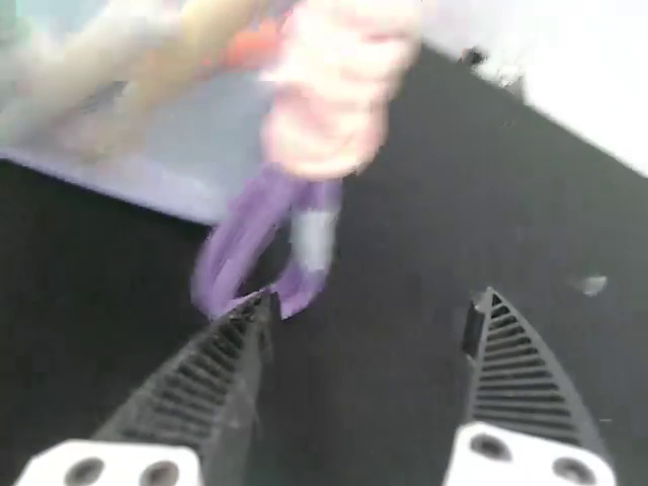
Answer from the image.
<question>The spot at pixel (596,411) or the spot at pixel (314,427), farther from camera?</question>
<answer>The spot at pixel (596,411).</answer>
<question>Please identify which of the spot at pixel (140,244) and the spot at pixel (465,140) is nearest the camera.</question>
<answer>The spot at pixel (140,244).</answer>
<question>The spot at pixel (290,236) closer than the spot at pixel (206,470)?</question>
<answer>No.</answer>
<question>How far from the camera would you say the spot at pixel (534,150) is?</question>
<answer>Approximately 354 millimetres.</answer>
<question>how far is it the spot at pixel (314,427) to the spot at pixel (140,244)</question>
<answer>Approximately 103 millimetres.</answer>
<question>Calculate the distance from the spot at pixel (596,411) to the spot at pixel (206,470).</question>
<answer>Approximately 240 millimetres.</answer>
